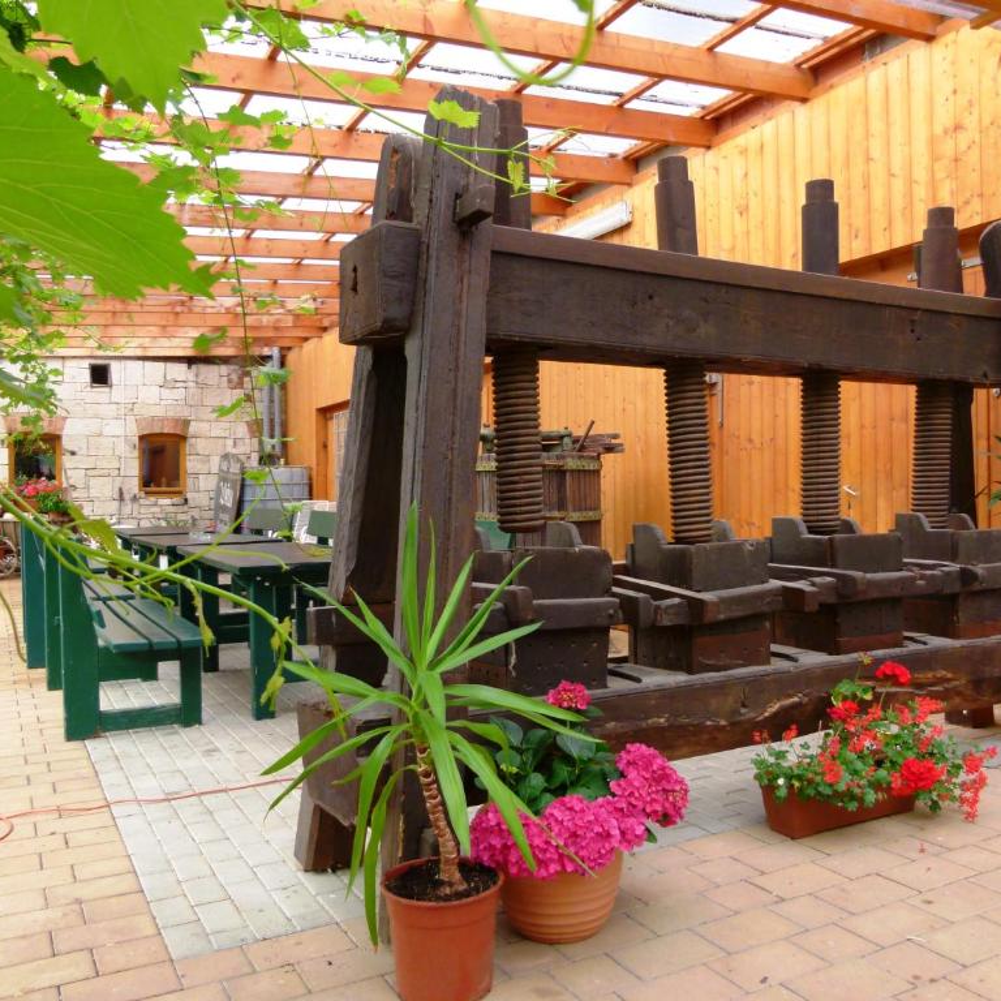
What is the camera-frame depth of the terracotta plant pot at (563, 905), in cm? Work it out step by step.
Opposite edges: (503, 910), (620, 886)
True size across the line of sight ~ 27.8 cm
Size in the image = sqrt((620 - 503)**2 + (910 - 886)**2) = 119 px
Focal length ~ 960 px
Depth = focal length * true size / size in the image = 960 * 27.8 / 119 = 224.3 cm
